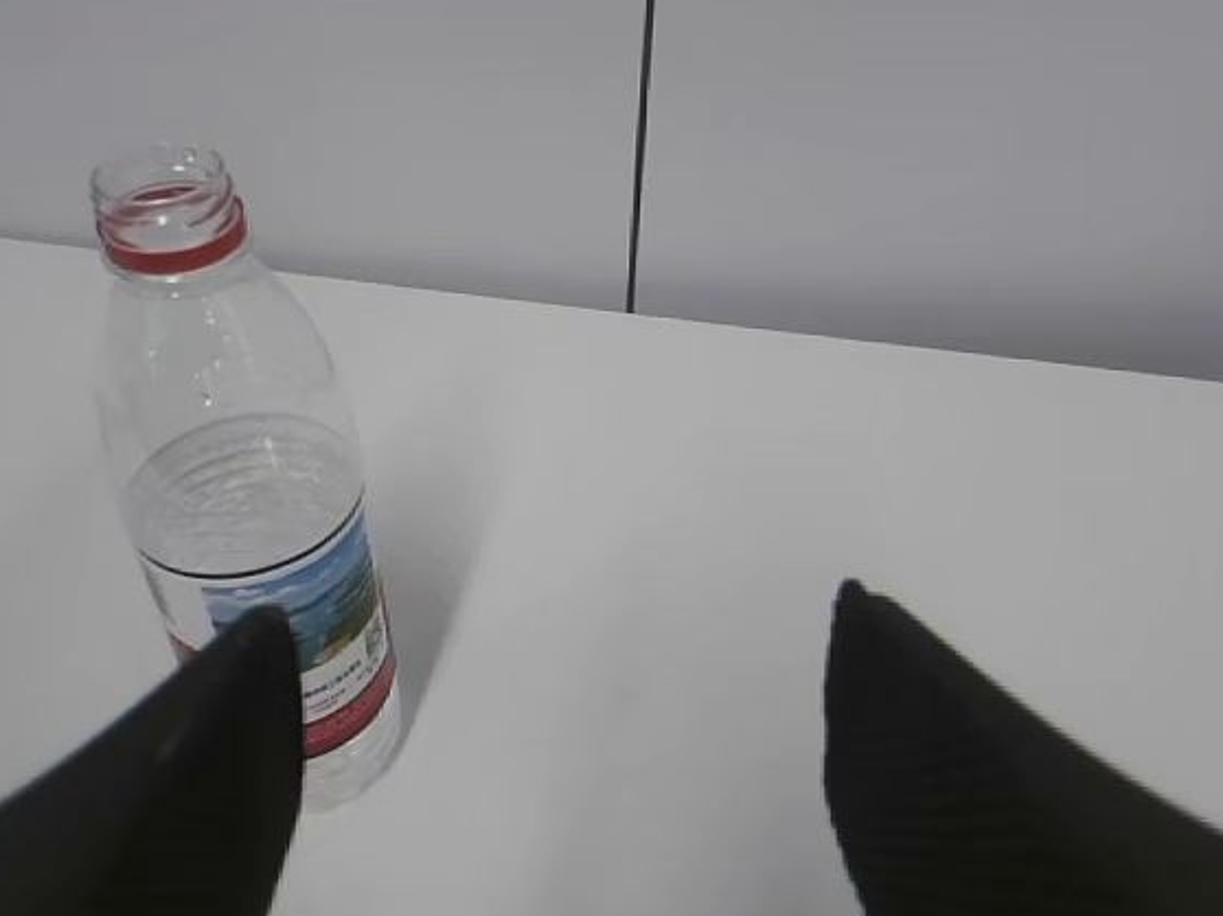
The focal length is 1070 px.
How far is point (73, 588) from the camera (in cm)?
43.3
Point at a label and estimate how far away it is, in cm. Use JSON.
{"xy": [329, 594], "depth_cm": 29.6}
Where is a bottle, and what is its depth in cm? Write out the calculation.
Position in the image: (231, 452)
Endpoints: (121, 514), (355, 440)
Span in pixels = √((355 − 121)² + (514 − 440)²) = 245 px
True span ≈ 6.0 cm
Depth = focal length × true span / span in pixels = 1070 × 6.0 / 245 = 26.2 cm
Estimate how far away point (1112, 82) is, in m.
0.47
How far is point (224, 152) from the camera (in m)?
0.58
